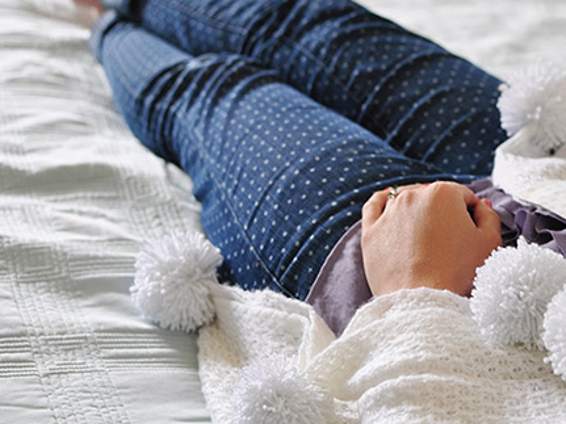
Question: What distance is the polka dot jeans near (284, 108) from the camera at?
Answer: 1.40 metres

